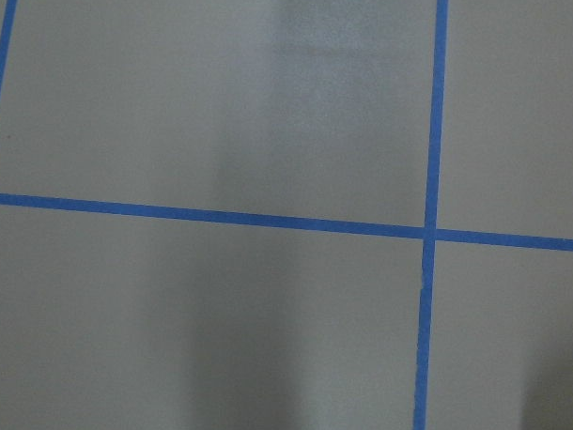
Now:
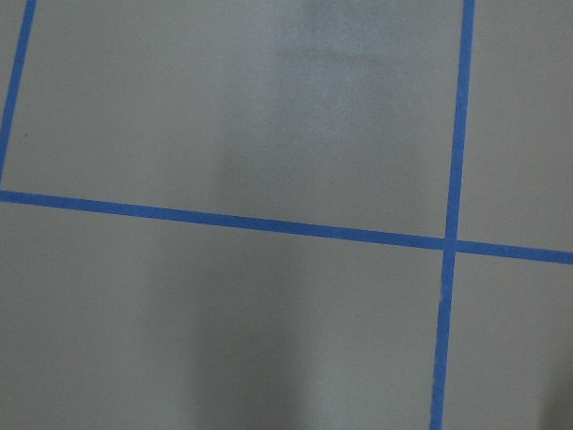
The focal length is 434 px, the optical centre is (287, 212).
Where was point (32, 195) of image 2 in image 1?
[16, 196]
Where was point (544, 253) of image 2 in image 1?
[522, 239]
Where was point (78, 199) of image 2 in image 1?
[62, 198]
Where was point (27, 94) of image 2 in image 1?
[9, 96]
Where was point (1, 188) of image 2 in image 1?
out of view
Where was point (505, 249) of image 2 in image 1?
[484, 236]
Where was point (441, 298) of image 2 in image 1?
[422, 285]
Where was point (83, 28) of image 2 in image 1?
[63, 30]
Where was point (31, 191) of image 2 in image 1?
[15, 192]
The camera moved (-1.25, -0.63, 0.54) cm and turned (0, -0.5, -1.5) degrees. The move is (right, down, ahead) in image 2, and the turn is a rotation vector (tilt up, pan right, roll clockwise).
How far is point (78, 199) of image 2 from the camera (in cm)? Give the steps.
Same point in image 1: (62, 198)
Lens distortion: small
With the camera's turn undone = (62, 198) rotated by (0, 0.5, 1.5) degrees = (67, 192)
Disparity in x = 67 - 78 = -11 px
Pixels from centre = 67 - 287 = -220 px
Depth = (focal length * move right - pixels from centre * move ahead) / disparity = (434 * (-1.25) - (-220) * 0.54) / (-11) = (-542.5 - (-118.8)) / (-11) = -423.7 / (-11) = 38.5 cm
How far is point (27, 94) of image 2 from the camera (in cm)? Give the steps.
Same point in image 1: (9, 96)
Lens distortion: small
With the camera's turn undone = (9, 96) rotated by (0, 0.5, 1.5) degrees = (17, 89)
Disparity in x = 17 - 27 = -10 px
Pixels from centre = 17 - 287 = -270 px
Depth = (focal length * move right - pixels from centre * move ahead) / disparity = (434 * (-1.25) - (-270) * 0.54) / (-10) = (-542.5 - (-145.8)) / (-10) = -396.7 / (-10) = 39.7 cm
